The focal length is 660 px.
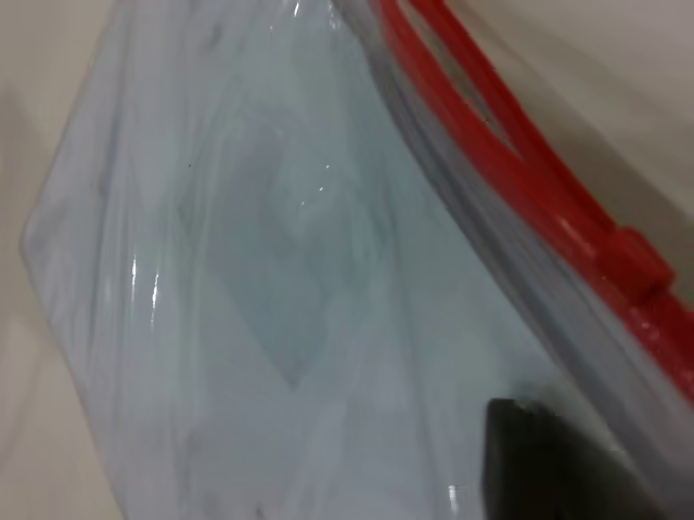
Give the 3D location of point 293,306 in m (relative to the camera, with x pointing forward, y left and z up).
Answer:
(0.215, 0.016, -0.013)

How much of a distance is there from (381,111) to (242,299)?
84mm

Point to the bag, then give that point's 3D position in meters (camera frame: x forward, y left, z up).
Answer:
(293, 282), at (0.215, 0.016, -0.005)

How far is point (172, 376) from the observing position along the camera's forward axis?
10.31 inches

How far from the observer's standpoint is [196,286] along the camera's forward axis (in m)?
0.25

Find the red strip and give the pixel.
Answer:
(509, 152)

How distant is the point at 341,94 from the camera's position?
0.20 meters

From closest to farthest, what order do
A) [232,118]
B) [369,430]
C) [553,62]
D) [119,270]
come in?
1. [553,62]
2. [369,430]
3. [232,118]
4. [119,270]

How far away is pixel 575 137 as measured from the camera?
0.493 ft

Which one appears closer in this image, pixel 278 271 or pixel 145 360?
pixel 278 271

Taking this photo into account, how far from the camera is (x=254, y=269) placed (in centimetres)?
22.8

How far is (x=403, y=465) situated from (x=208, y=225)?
11.6 centimetres

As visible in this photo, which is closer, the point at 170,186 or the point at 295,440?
the point at 295,440

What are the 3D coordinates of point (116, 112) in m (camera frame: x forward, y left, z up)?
(0.295, 0.100, 0.068)

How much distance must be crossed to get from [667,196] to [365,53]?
0.10 m

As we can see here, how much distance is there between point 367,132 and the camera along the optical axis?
0.20 metres

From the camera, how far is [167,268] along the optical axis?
10.44 inches

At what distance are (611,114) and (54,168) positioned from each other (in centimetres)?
28.1

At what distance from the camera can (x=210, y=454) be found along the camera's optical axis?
24.3 cm
